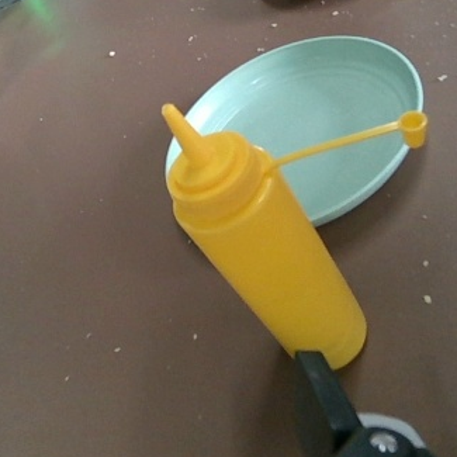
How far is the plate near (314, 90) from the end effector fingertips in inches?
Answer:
About 13.0 inches.
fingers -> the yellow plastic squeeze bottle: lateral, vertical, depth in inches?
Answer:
Right 1.4 inches / up 1.4 inches / forward 2.1 inches.
